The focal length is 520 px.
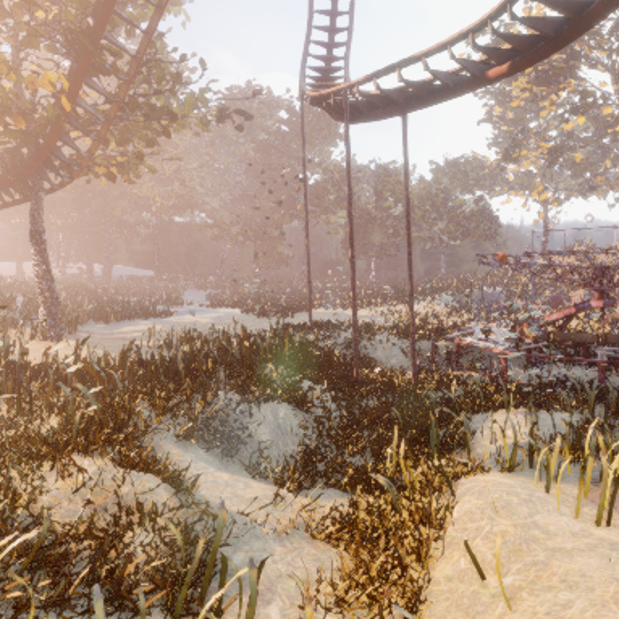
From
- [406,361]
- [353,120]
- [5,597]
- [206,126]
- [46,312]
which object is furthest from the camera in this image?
[206,126]

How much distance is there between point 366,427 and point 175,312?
2616cm

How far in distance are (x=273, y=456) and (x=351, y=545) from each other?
3624mm

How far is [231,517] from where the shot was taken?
8166 mm

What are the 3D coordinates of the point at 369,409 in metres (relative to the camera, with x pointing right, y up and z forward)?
(1.82, -2.85, 15.26)

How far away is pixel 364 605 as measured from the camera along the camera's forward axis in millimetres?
6735

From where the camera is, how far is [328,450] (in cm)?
1203

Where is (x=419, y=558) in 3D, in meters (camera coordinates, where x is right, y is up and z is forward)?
(1.52, -3.32, 7.18)

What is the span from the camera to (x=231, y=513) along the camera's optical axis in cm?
854

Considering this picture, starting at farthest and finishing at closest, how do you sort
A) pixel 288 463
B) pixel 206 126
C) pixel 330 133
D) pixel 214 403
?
pixel 330 133 → pixel 206 126 → pixel 214 403 → pixel 288 463

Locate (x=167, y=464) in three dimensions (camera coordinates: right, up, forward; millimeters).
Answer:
(-2080, -2282, 8258)

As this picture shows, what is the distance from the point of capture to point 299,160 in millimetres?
74106

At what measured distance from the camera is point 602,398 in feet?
46.6

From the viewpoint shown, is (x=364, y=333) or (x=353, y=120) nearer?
(x=353, y=120)

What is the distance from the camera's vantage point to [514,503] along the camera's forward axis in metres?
7.79

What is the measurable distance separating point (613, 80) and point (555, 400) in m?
41.3

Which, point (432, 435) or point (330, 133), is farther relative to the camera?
point (330, 133)

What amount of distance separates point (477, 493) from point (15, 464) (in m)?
6.72

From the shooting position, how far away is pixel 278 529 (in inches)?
329

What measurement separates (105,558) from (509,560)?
4926 mm

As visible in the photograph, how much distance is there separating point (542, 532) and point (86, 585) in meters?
5.64

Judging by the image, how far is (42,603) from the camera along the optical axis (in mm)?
5482

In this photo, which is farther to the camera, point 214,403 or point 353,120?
point 353,120
